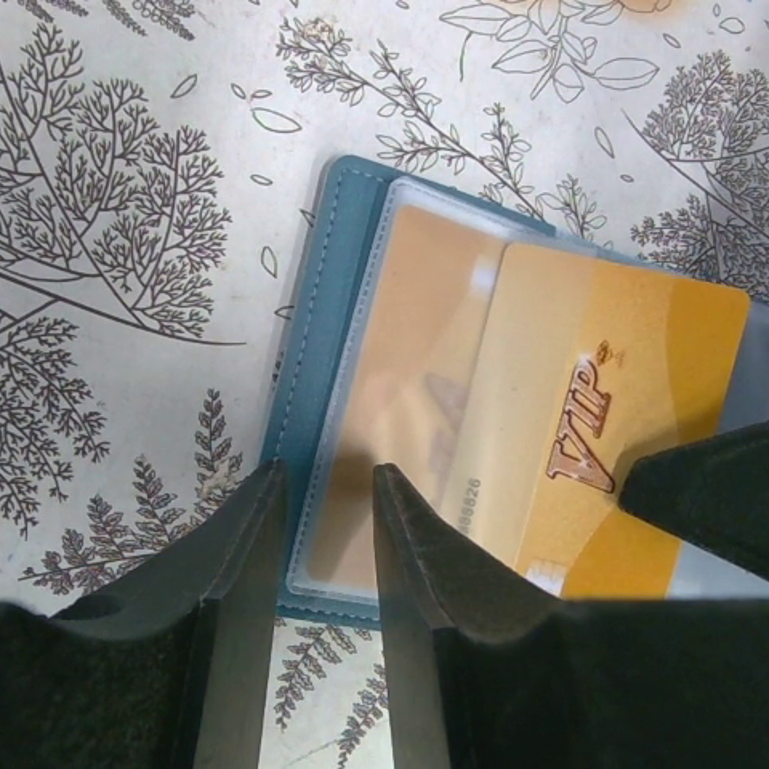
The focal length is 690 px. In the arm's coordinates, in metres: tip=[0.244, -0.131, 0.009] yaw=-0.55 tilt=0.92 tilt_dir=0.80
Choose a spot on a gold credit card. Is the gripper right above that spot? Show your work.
Gold credit card: pixel (434, 284)
Spot straight below the gripper: (326, 476)
Error right in the image ≈ 0.025 m
Error up in the image ≈ 0.043 m
Image right, in the arm's axes = (cos(yaw), sin(yaw)) = (cos(-0.55), sin(-0.55)) = (0.853, -0.523)
Image up, in the arm's axes = (-sin(yaw), cos(yaw)) = (0.523, 0.853)
Move = error right · image right + error up · image up = 0.025 · (0.853, -0.523) + 0.043 · (0.523, 0.853) = (0.044, 0.024) m
New position = tip + move = (0.244, -0.131) + (0.044, 0.024) = (0.288, -0.107) m
Length of the move = √(0.044² + 0.024²) = 0.050 m
Lined up (within 0.02 m)? 0.050 ≥ 0.02, so no
